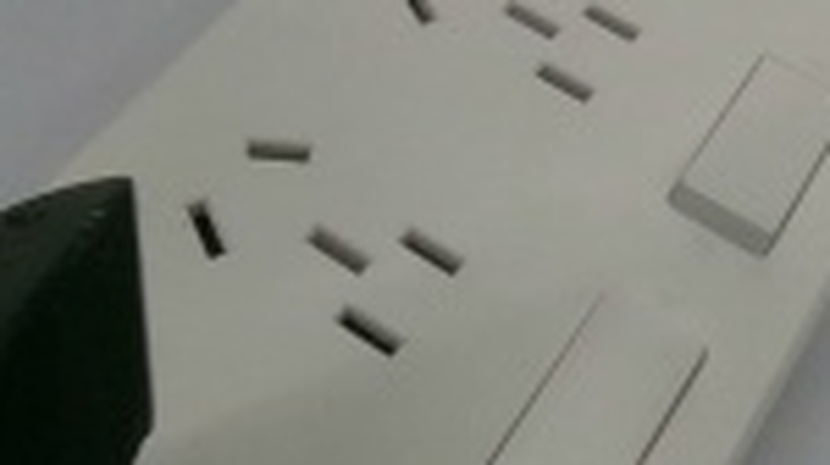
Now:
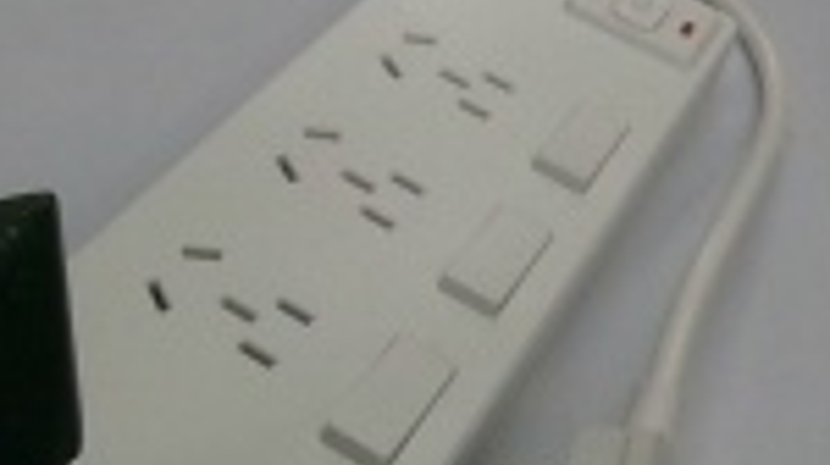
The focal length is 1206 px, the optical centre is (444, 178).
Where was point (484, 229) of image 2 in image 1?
[574, 350]
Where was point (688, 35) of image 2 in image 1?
out of view
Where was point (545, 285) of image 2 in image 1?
out of view
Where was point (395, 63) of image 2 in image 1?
out of view
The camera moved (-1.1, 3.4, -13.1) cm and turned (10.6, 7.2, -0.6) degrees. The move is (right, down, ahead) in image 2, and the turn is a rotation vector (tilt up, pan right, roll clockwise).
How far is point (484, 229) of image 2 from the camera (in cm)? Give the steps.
Same point in image 1: (574, 350)
Lens distortion: small
Corrected for the turn = (574, 350) rotated by (-10.6, -7.2, 0.6) degrees = (421, 586)
Disparity in y = 586 - 229 = 357 px
Pixels from centre = 586 - 178 = 408 px
Depth = (focal length * move down - pixels from centre * move ahead) / disparity = (1206 * 3.4 - 408 * (-13.1)) / 357 = (4100.4 - (-5344.8)) / 357 = 9445.2 / 357 = 26.5 cm
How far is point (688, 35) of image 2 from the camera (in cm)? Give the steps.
Same point in image 1: out of view, so can't triangulate
Depth: about 32.4 cm
